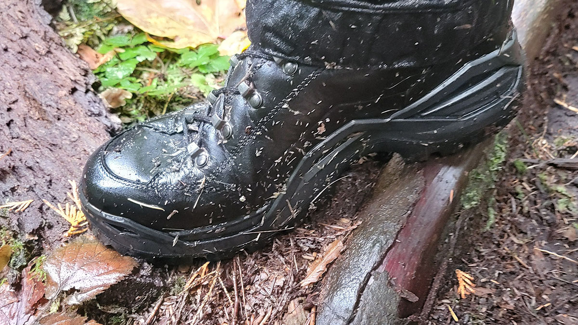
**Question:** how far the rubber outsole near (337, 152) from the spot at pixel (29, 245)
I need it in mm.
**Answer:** 224 mm

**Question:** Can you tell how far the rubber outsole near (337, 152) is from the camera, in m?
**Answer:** 0.328 m

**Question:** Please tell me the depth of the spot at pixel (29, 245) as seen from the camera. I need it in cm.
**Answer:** 35.8 cm

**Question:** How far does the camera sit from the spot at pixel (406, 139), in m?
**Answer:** 0.333 m

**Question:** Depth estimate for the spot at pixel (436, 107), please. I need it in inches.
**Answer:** 12.7 in

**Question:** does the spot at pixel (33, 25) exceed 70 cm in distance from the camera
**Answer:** No

